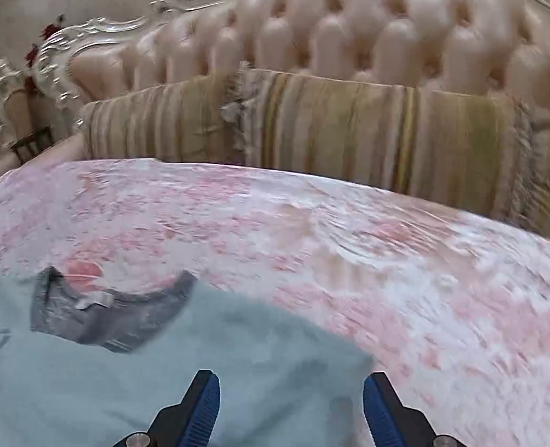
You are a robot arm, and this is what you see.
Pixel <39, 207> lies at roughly 40 cm from the camera.
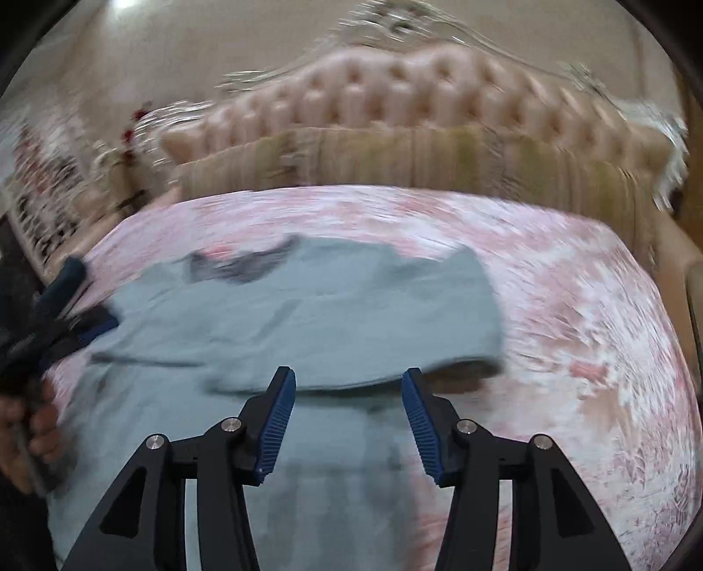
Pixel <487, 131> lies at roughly 51 cm from the camera.
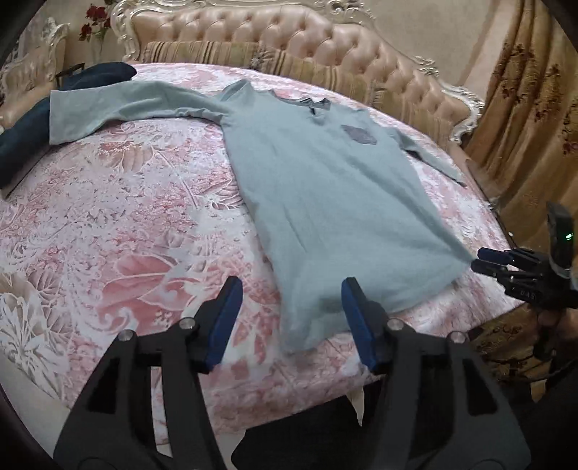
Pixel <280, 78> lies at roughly 57 cm from the camera.
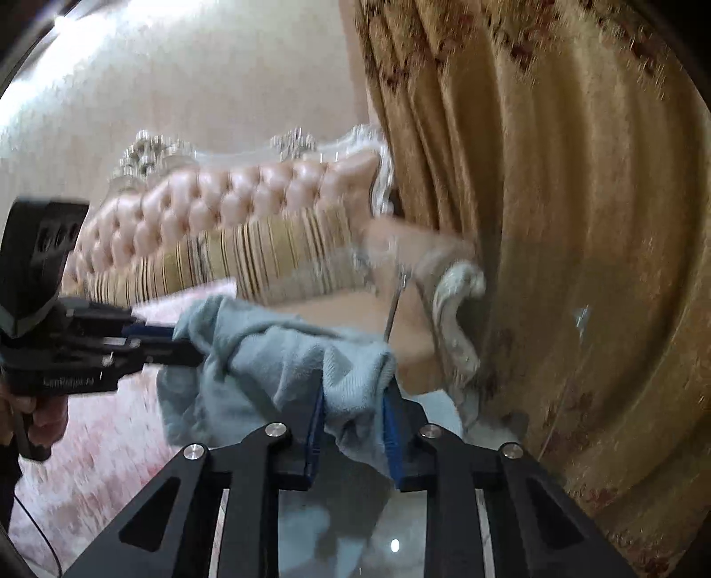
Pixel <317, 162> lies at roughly 104 cm from the camera.
